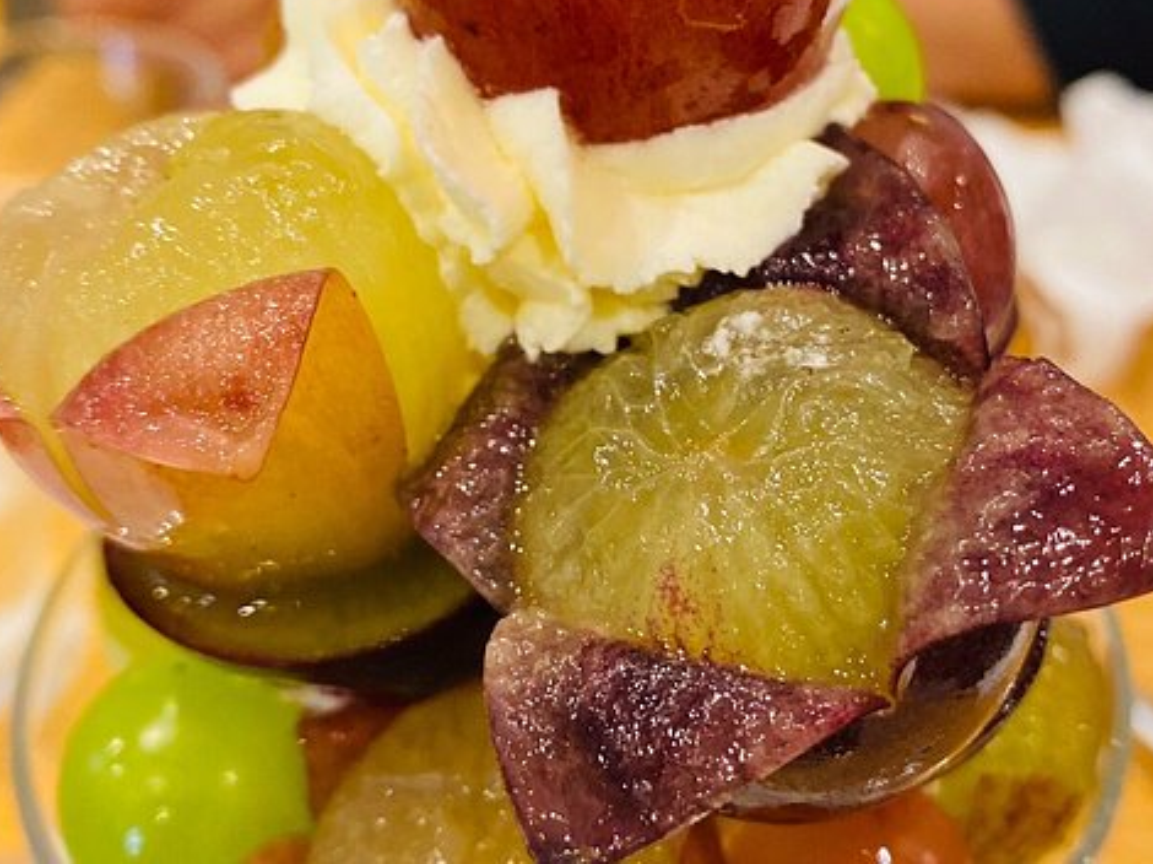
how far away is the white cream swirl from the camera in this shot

About 14.3 centimetres

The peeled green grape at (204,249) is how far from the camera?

About 13.6 centimetres

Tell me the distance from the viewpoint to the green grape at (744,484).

About 13.1 centimetres

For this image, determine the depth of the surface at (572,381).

About 14.3 centimetres

